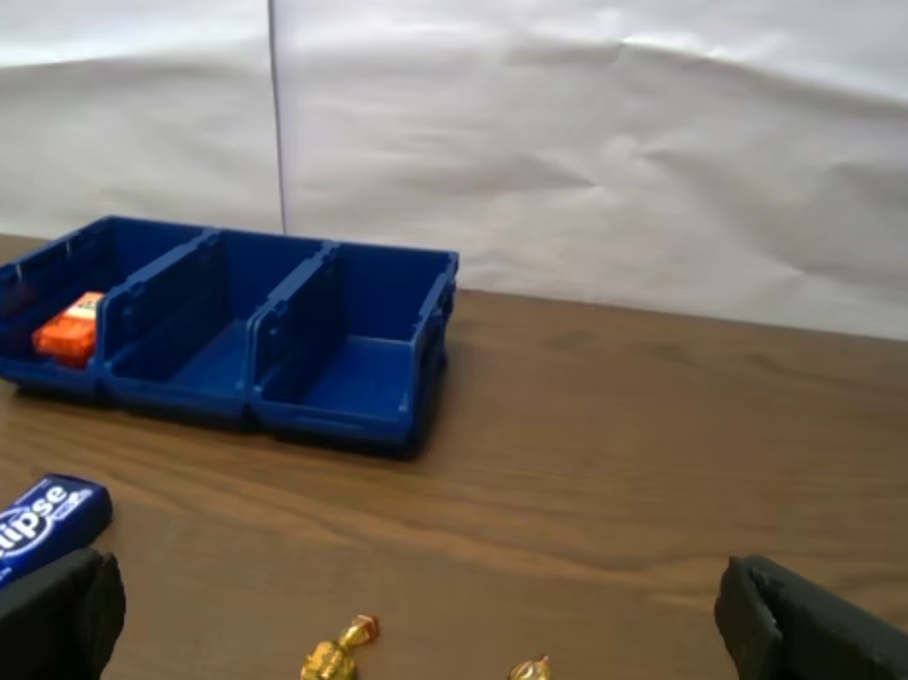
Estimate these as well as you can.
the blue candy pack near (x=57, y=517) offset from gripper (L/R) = Left: 177 millimeters
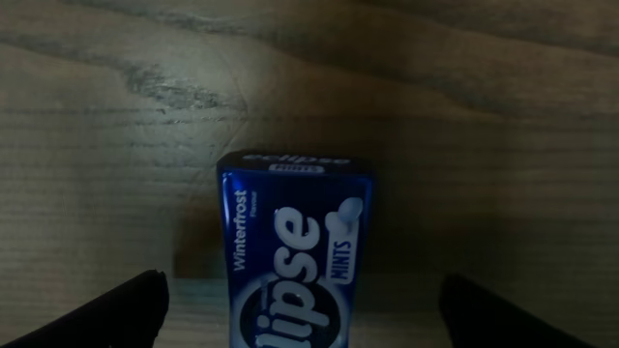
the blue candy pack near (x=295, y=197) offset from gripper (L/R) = Left: 3 millimeters
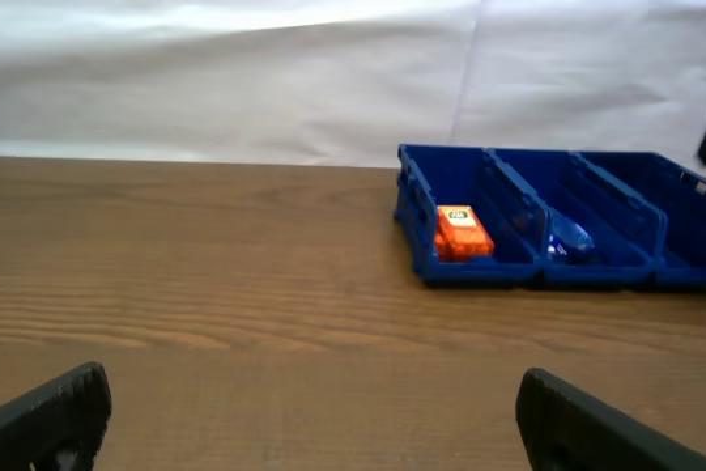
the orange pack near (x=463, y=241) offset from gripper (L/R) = Right: 124 millimeters
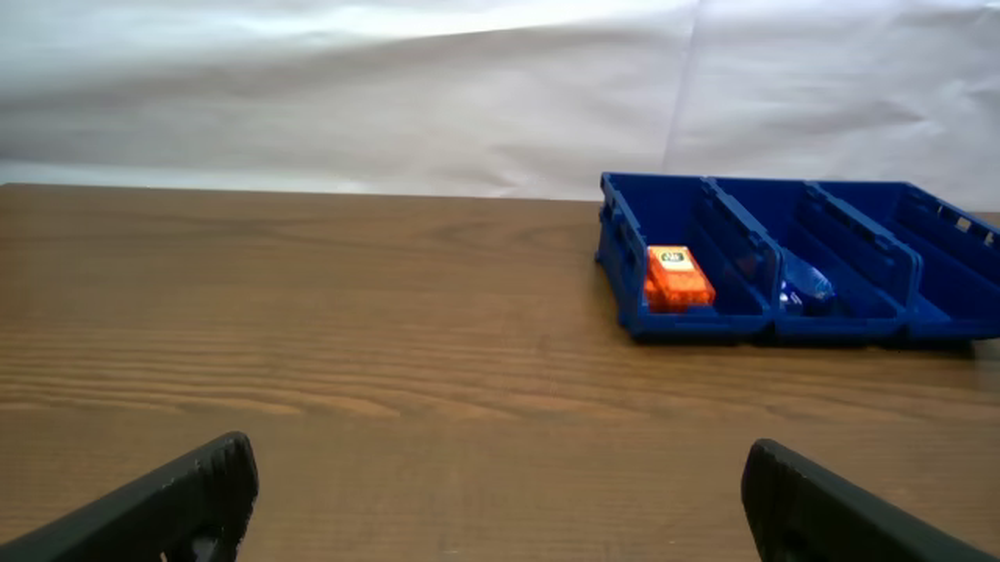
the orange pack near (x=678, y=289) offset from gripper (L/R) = Right: 124 millimeters
